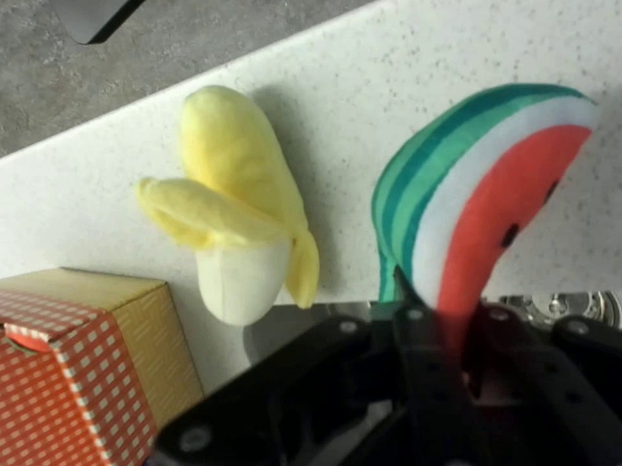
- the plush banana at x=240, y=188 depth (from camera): 227 millimetres
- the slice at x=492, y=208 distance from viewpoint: 122 millimetres
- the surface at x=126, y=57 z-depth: 1557 millimetres
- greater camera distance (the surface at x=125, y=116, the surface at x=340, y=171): the surface at x=125, y=116
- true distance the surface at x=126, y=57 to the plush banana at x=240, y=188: 1538 millimetres
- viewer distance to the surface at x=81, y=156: 357 millimetres
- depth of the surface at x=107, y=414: 306 millimetres
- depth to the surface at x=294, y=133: 252 millimetres
